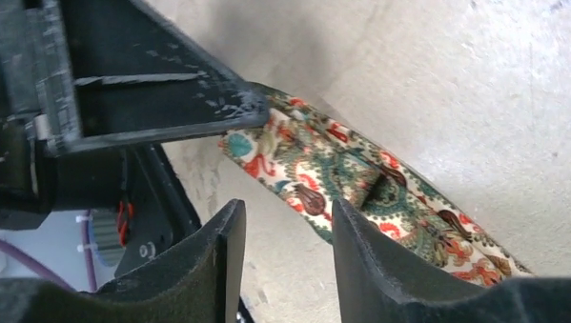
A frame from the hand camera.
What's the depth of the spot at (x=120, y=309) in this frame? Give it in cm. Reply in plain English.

About 4.3 centimetres.

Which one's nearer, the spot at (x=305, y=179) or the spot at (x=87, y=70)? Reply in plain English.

The spot at (x=87, y=70), it seems.

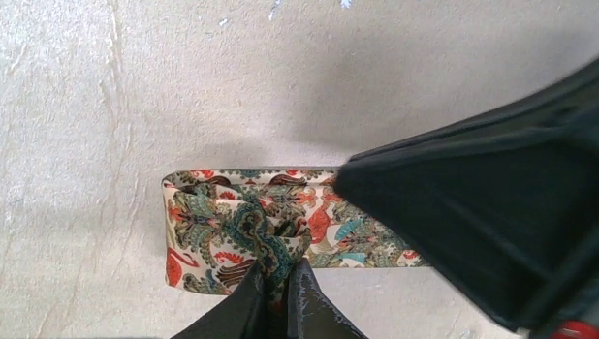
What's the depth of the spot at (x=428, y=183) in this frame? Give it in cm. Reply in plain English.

About 13.5 centimetres.

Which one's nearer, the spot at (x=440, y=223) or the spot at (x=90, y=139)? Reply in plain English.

The spot at (x=440, y=223), it seems.

